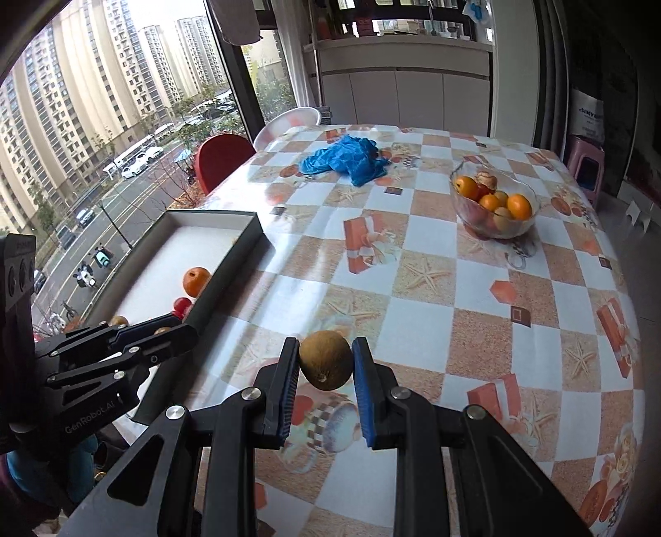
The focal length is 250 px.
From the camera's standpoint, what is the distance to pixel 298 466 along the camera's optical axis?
0.157m

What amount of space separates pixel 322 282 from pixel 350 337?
0.072 metres

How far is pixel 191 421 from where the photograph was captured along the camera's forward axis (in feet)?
0.213

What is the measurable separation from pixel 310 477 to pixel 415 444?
0.147 metres

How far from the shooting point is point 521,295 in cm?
20.6

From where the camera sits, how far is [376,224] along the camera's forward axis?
308 mm

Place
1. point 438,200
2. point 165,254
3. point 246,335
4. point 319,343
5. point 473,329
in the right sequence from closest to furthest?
1. point 319,343
2. point 473,329
3. point 246,335
4. point 438,200
5. point 165,254

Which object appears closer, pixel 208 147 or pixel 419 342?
pixel 419 342

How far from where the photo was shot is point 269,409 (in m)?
0.072

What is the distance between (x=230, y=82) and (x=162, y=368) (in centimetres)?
144.7

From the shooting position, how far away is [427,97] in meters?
1.124

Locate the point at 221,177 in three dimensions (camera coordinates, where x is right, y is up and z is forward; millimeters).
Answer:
(-426, 434, 926)

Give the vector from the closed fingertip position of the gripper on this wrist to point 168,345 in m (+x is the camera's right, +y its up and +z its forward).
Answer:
(-0.098, -0.003, 0.004)

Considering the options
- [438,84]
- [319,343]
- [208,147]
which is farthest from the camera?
[438,84]

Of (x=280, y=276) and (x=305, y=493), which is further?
(x=280, y=276)

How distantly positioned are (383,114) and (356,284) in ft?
5.108

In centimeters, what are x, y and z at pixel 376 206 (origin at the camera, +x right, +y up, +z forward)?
(7.2, 10.4, 33.3)

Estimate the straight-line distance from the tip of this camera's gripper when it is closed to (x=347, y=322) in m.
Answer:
0.105

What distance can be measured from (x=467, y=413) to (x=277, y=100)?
194.9cm

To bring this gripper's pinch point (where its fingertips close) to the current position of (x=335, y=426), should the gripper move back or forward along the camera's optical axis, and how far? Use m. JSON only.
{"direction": "forward", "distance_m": 0.045}

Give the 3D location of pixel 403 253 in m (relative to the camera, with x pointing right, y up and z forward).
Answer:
(0.088, 0.032, 0.271)

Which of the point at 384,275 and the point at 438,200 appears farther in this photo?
the point at 438,200

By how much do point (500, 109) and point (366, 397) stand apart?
1.601m

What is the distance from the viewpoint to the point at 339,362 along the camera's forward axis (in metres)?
0.109

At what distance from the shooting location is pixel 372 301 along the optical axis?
24.1 cm

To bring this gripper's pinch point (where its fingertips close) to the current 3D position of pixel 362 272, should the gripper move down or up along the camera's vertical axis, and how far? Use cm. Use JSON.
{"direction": "up", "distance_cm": 4.6}

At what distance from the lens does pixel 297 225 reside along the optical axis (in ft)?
1.106
